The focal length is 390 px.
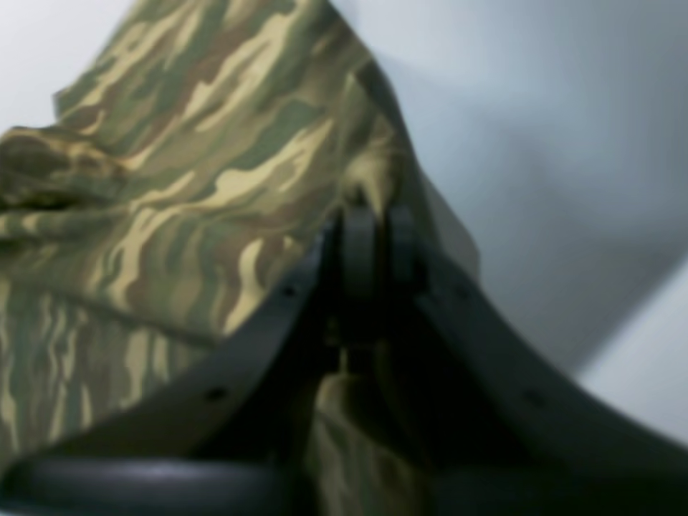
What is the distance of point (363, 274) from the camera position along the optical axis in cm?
9.3

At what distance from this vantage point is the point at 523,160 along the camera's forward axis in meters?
0.149

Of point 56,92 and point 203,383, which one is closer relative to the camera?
point 203,383

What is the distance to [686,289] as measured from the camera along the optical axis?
12.1cm

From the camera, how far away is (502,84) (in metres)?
0.155

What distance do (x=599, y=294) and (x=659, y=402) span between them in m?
0.039

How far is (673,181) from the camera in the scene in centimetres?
12.6

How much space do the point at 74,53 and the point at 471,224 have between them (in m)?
0.299

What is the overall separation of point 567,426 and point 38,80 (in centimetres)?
38.5

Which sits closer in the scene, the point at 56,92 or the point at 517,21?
the point at 517,21

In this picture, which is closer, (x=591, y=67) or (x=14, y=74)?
(x=591, y=67)

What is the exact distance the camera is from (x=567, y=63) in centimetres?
14.5

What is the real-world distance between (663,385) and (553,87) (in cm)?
11.4

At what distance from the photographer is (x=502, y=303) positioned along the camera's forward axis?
0.147 metres

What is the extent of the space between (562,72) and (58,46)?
333 millimetres

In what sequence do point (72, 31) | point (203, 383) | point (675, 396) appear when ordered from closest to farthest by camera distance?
point (203, 383), point (675, 396), point (72, 31)

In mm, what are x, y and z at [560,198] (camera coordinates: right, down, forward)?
(82, -22, 142)

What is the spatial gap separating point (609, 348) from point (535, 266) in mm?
37

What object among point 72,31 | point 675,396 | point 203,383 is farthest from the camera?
point 72,31

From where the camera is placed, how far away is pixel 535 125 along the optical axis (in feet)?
0.487

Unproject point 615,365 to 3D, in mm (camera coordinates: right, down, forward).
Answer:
(94, 37, 128)

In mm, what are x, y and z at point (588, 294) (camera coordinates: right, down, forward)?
(88, 13, 134)

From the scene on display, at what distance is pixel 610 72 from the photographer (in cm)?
13.8
